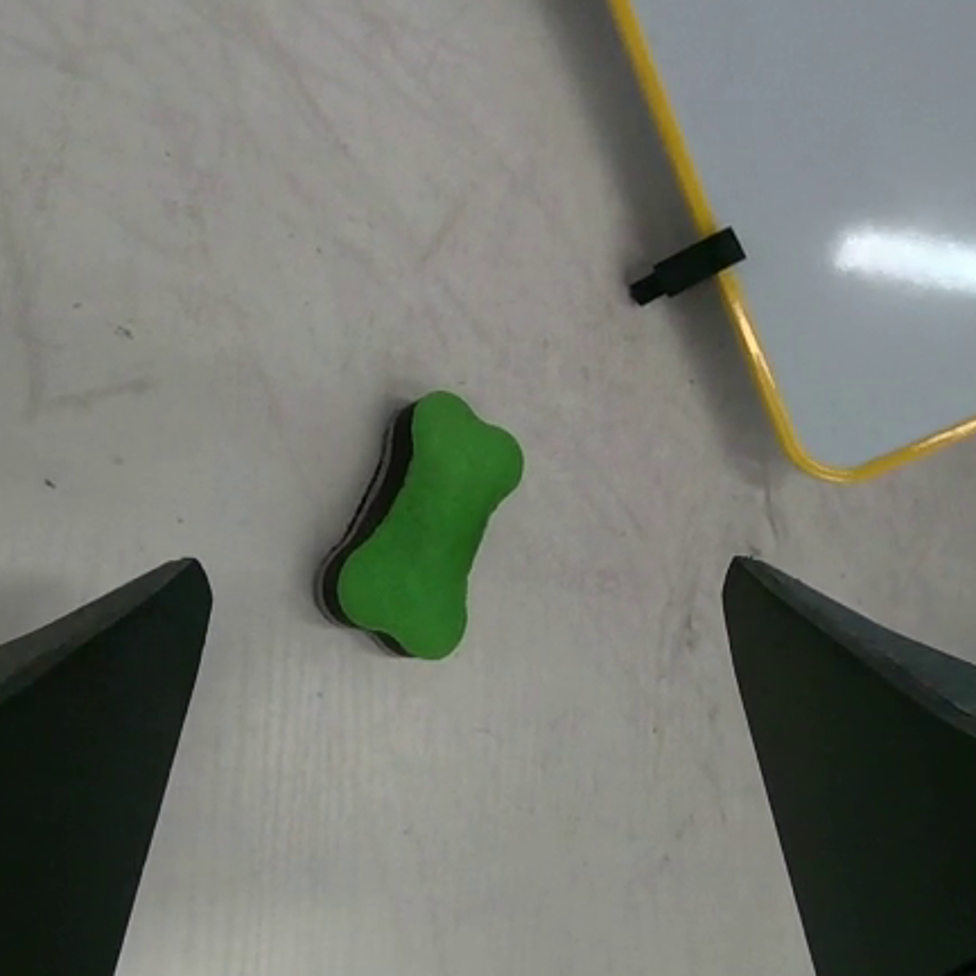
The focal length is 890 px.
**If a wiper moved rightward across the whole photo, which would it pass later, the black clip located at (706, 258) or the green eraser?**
the black clip

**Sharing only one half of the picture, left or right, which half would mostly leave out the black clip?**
left

